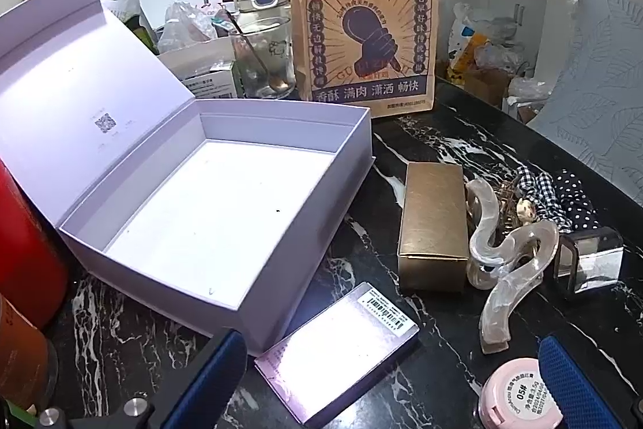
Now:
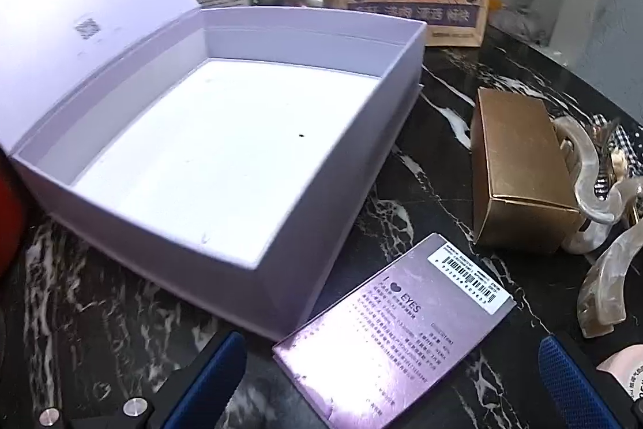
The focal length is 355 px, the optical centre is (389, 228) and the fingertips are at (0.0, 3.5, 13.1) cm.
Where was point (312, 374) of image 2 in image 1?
[279, 377]
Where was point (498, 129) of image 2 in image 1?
[414, 199]
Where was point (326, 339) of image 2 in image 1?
[287, 354]
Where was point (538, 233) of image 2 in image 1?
[444, 277]
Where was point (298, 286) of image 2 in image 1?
[270, 320]
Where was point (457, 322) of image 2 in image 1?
[373, 343]
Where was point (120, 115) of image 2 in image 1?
[138, 193]
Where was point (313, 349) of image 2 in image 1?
[279, 361]
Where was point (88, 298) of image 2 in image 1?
[127, 334]
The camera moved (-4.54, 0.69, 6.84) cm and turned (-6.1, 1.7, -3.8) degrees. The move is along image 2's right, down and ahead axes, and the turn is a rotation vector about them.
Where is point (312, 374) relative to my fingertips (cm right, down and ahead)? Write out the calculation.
Same point in image 1: (279, 377)
Lens distortion: too large to triangulate
Depth ≈ 11.8 cm
Right of the camera ≈ -2.8 cm
Down from the camera ≈ 5.2 cm
From the fingertips = (right, down, depth) − fingertips = (-2.8, 5.2, 11.8) − (0.0, 3.5, 13.1) = (-2.8, 1.7, -1.3) cm
Would the fingertips close on that exact spot? maybe
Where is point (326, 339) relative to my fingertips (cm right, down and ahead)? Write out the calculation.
Same point in image 1: (287, 354)
Lens distortion: too large to triangulate
Depth ≈ 12.7 cm
Right of the camera ≈ -2.4 cm
Down from the camera ≈ 4.1 cm
From the fingertips = (right, down, depth) − fingertips = (-2.4, 4.1, 12.7) − (0.0, 3.5, 13.1) = (-2.4, 0.6, -0.4) cm
Would the fingertips close on that exact spot? maybe
